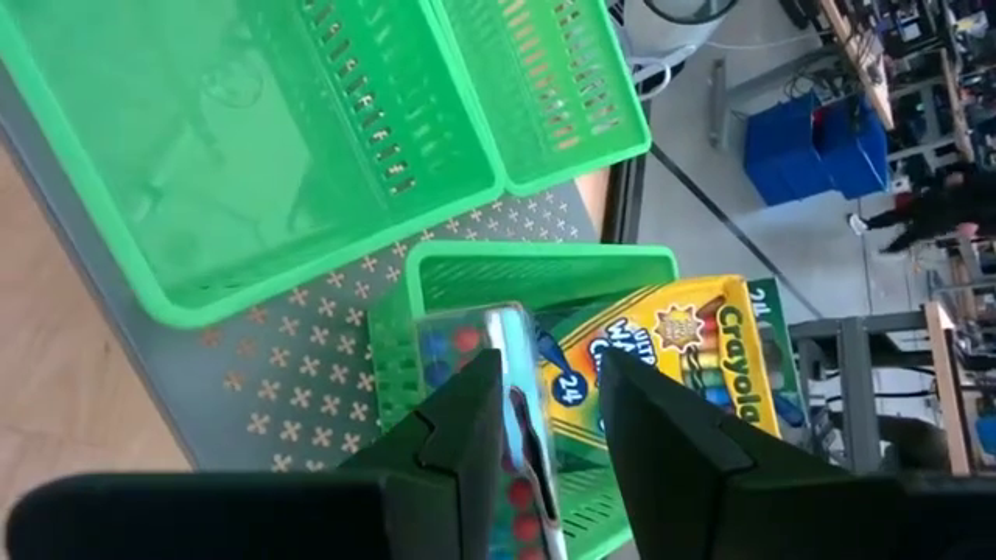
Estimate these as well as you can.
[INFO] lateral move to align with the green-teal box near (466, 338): left 0.020 meters
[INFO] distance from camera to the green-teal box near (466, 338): 0.137 meters
